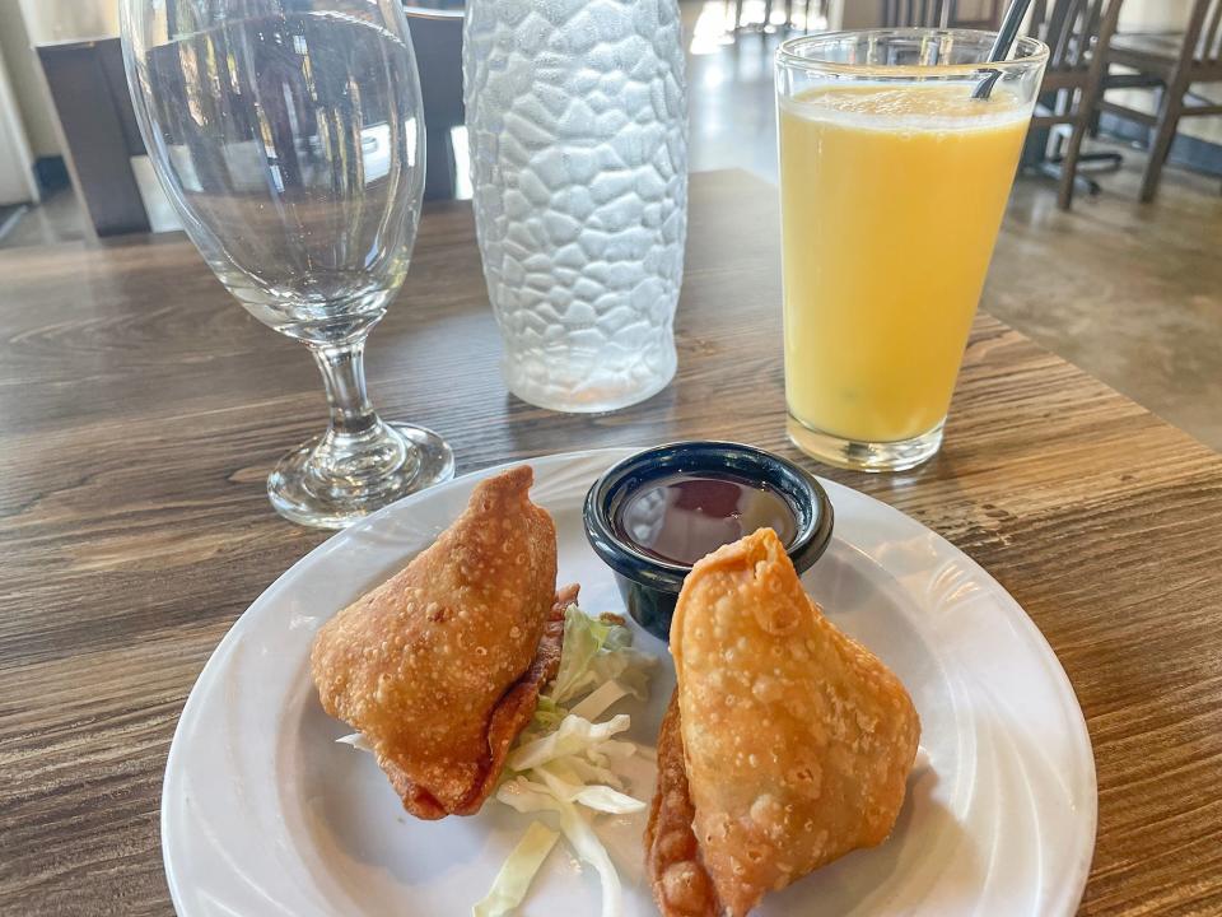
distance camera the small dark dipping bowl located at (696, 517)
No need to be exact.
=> 0.36 m
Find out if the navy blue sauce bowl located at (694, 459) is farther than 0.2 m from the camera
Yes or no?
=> yes
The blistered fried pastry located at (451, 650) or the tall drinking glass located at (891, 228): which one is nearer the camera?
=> the blistered fried pastry
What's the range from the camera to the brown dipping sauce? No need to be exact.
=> 0.36 m
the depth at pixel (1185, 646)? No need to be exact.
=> 0.34 m
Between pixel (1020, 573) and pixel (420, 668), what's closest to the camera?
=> pixel (420, 668)
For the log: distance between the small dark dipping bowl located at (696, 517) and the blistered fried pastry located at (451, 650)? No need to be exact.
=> 0.09 m
